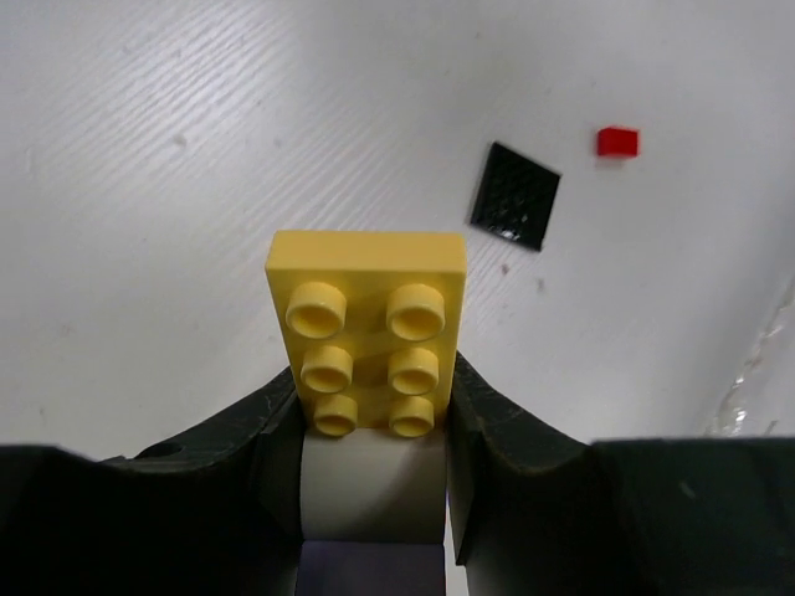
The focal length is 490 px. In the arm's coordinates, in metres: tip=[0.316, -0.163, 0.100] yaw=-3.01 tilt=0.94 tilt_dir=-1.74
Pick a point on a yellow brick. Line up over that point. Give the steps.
Yellow brick: at (365, 301)
Going straight down, the gripper lands at: (320, 338)
Error right in the image: about -0.024 m (measured parallel to the ground, though from here the point appears right of the landing spot)
Error up in the image: about 0.017 m
Image right, in the arm's axes = (cos(yaw), sin(yaw)) = (cos(-3.01), sin(-3.01)) = (-0.991, -0.131)
Image up, in the arm's axes = (-sin(yaw), cos(yaw)) = (0.131, -0.991)
Move = error right * image right + error up * image up = -0.024 * (-0.991, -0.131) + 0.017 * (0.131, -0.991) = (0.026, -0.014) m
New position = tip + move = (0.316, -0.163) + (0.026, -0.014) = (0.342, -0.177) m
Length of the move = sqrt(0.026^2 + (-0.014)^2) = 0.030 m
Lined up to begin with (within 0.02 m)? 0.030 >= 0.02, so no
